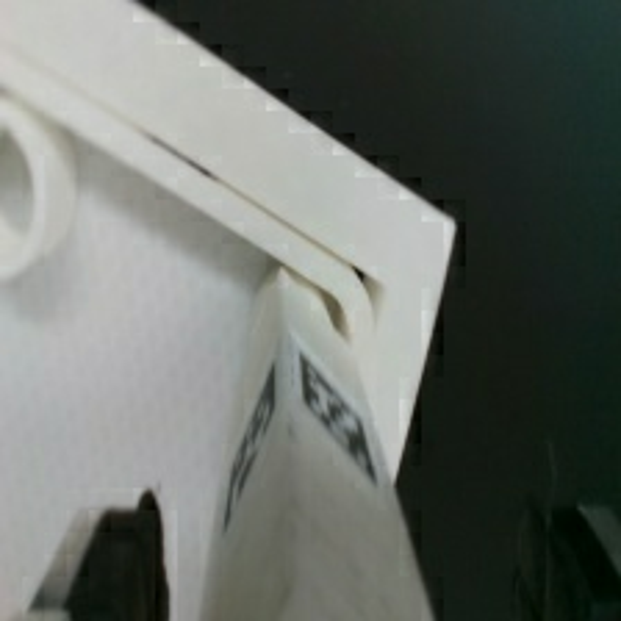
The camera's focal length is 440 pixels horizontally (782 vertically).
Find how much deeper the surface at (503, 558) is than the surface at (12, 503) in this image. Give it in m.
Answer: 0.032 m
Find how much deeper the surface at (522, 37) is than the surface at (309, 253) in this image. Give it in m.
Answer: 0.026 m
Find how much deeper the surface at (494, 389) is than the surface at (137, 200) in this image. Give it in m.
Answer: 0.029 m
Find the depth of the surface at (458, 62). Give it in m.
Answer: 0.178 m
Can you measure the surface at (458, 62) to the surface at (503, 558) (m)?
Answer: 0.132 m
